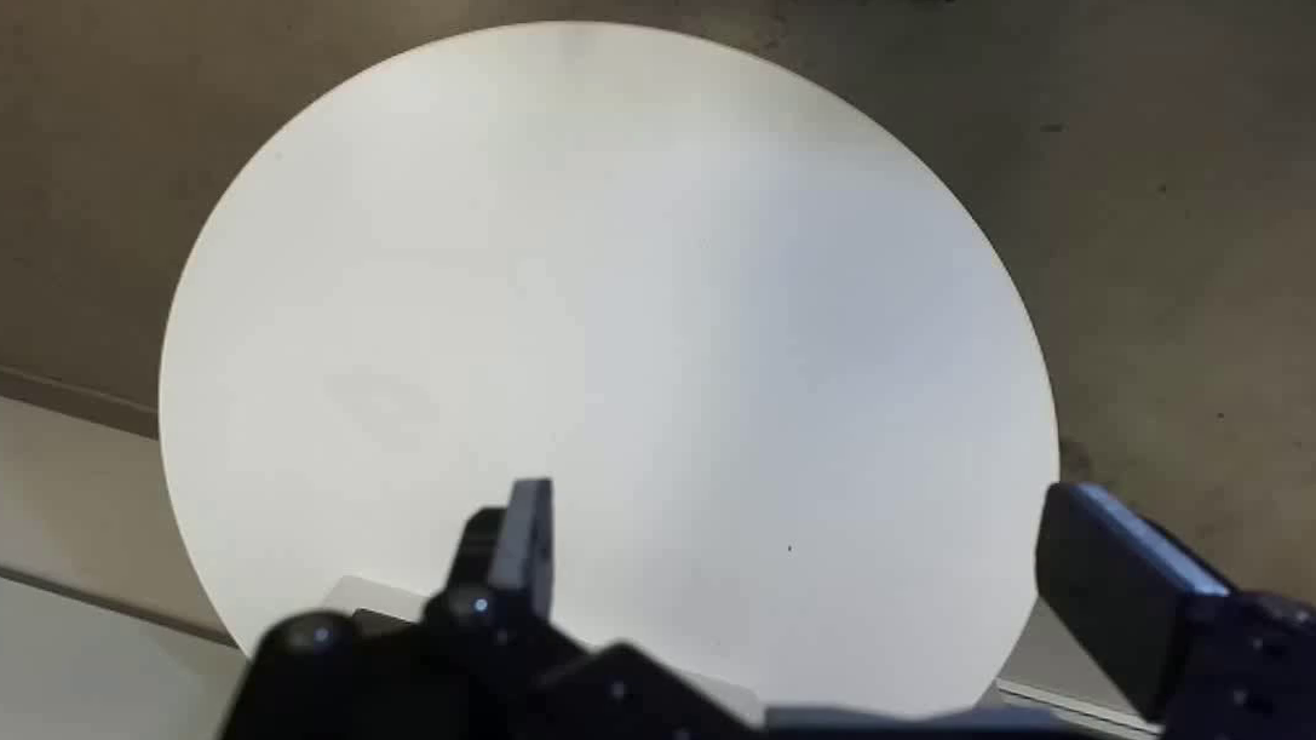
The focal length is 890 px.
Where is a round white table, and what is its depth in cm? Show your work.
Location: (625, 279)
Edges: (169, 313), (1051, 397)
Size in the image = sqrt((1051 - 169)^2 + (397 - 313)^2) = 886 px
Physical size ≈ 82.9 cm
Depth = focal length * physical size / size in the image = 890 * 82.9 / 886 = 83.3 cm
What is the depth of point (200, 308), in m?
0.86
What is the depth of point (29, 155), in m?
1.60
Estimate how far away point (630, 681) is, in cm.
9.4
